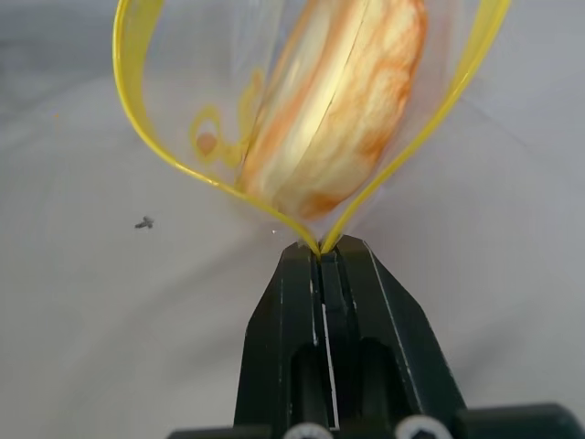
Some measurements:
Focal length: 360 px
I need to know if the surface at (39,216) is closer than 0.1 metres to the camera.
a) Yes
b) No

b

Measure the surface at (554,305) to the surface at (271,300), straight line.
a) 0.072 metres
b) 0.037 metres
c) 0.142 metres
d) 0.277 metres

c

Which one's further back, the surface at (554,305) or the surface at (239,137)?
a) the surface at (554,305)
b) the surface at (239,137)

b

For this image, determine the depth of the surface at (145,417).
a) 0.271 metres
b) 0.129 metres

b

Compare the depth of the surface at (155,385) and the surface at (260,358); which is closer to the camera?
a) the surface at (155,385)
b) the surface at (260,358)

b

